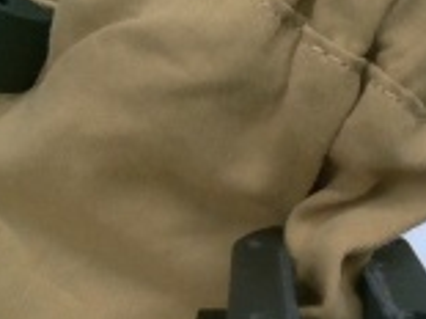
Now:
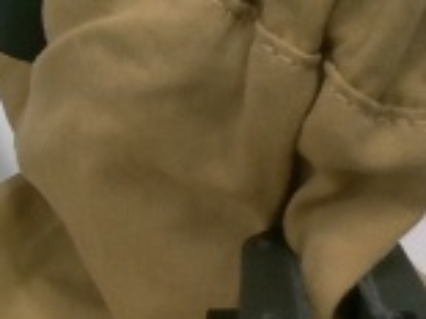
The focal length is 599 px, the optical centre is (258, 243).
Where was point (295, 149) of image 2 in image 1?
moved
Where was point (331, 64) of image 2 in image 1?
moved
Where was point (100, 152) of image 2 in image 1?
moved
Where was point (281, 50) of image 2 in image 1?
moved
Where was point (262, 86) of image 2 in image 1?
moved
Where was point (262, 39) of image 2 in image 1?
moved
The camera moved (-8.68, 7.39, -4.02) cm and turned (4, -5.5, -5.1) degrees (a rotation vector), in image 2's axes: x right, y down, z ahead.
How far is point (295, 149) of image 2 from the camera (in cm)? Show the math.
Match in image 1: it moved, so can't triangulate
Estimated depth: about 9.3 cm
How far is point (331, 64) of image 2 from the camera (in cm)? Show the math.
Match in image 1: it moved, so can't triangulate
Estimated depth: about 8.5 cm
